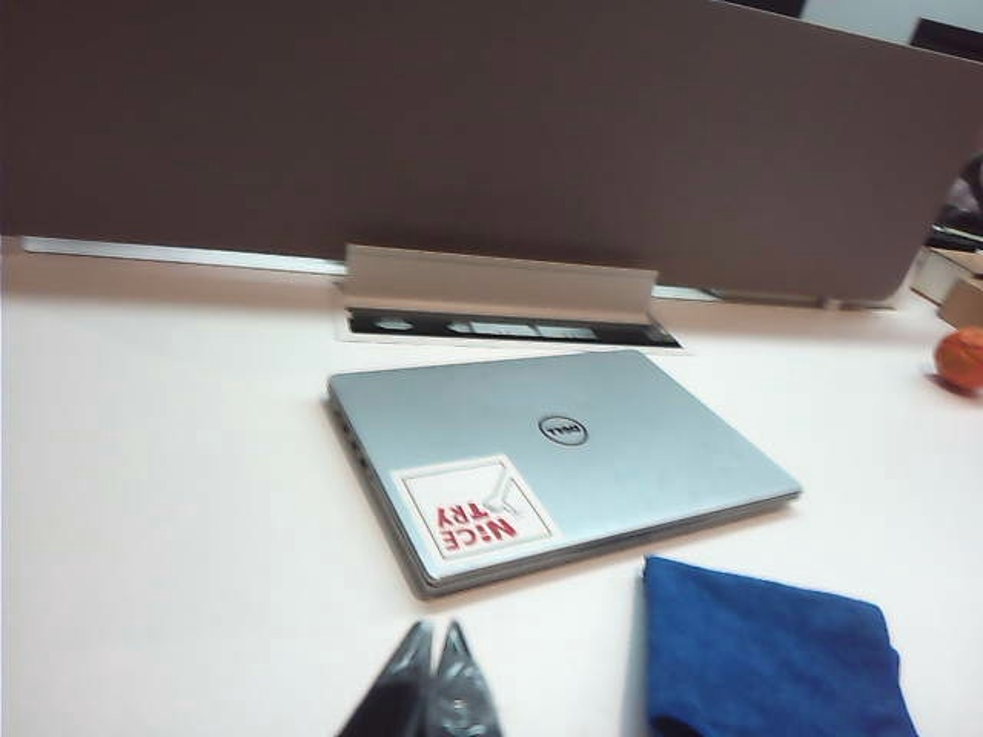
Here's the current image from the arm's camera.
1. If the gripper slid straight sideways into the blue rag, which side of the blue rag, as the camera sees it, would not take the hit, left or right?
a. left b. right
b.
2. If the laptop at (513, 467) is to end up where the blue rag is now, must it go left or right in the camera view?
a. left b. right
b.
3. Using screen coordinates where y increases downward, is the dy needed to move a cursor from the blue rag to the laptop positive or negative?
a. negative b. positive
a.
